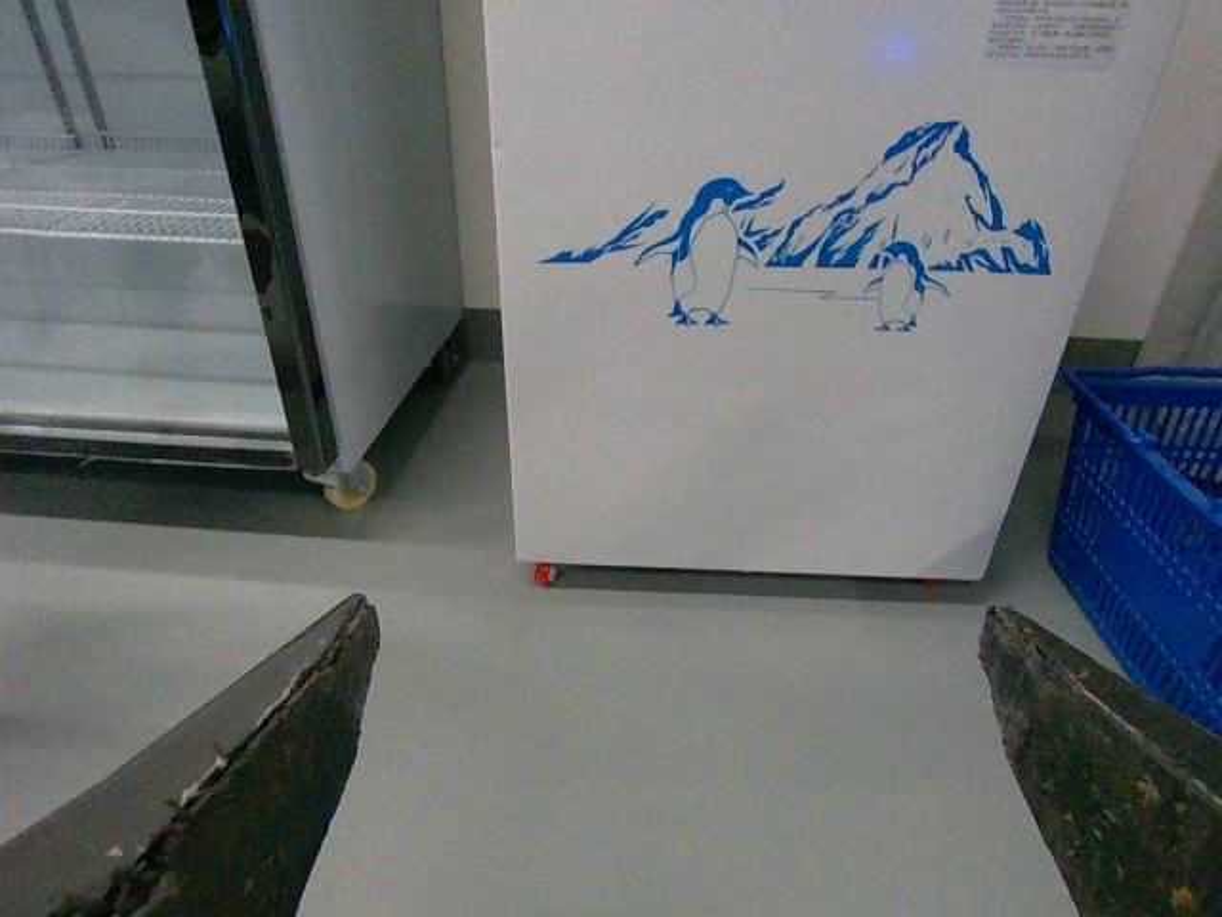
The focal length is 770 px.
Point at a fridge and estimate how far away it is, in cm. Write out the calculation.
Location: (799, 230)
Edges: (501, 290), (1081, 290)
Apparent span = 1081 - 501 = 580 px
Real span ≈ 48.5 cm
Depth = focal length · real span / apparent span = 770 · 48.5 / 580 = 64.4 cm
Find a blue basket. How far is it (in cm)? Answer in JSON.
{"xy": [1135, 553], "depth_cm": 74.5}
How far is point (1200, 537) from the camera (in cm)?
66.3
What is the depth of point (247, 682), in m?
0.080
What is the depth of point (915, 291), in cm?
63.6
